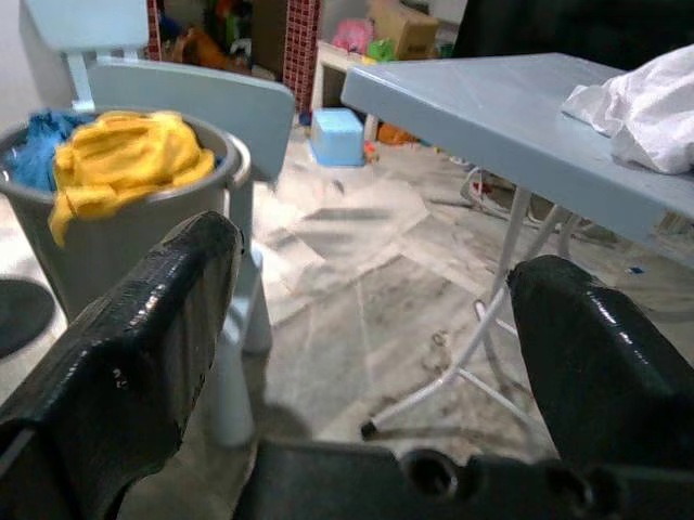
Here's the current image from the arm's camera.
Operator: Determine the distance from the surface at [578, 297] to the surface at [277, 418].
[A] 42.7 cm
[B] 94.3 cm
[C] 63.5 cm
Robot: [B] 94.3 cm
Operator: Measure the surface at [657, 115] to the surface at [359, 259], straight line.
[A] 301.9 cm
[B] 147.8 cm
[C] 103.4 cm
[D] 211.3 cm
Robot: [C] 103.4 cm
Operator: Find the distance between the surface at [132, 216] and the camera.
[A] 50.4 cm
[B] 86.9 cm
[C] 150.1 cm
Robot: [A] 50.4 cm
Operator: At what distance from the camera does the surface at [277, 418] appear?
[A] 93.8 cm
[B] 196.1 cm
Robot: [A] 93.8 cm
